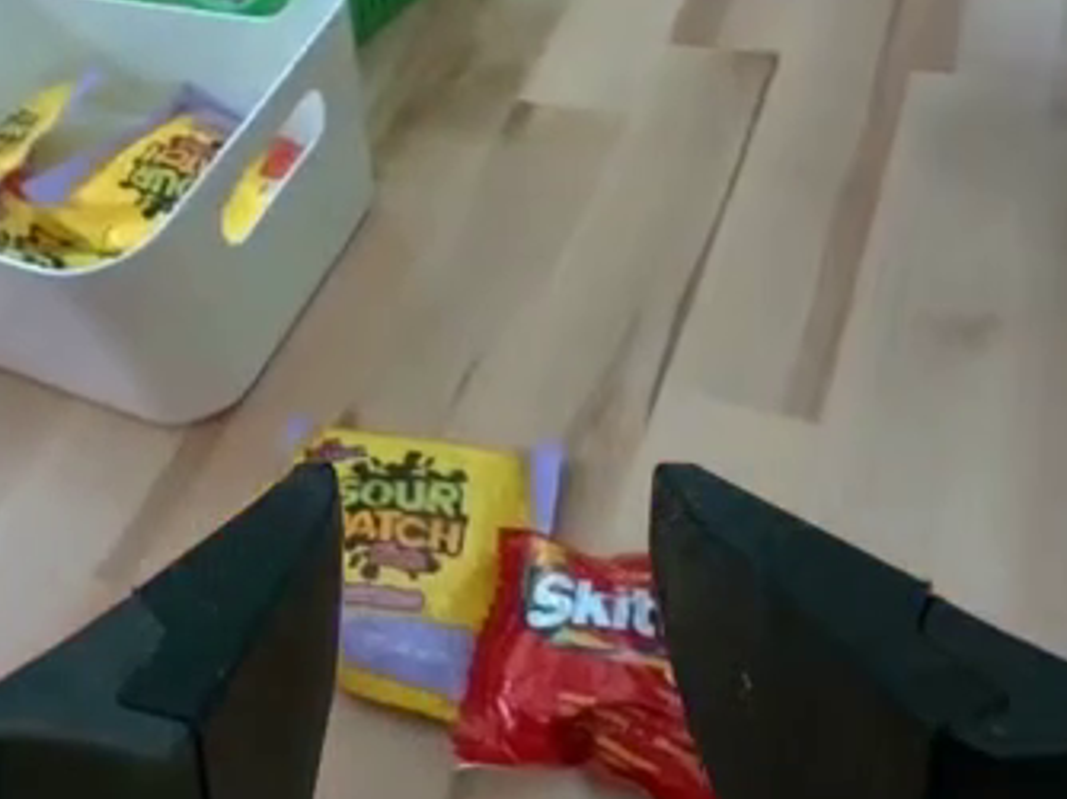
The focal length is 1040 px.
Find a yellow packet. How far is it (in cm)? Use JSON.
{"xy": [429, 554], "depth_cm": 26.2}
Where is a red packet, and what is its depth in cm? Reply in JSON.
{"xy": [573, 669], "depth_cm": 23.2}
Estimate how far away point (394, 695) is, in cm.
24.8
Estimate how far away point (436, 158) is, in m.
0.38
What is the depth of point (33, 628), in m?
0.29
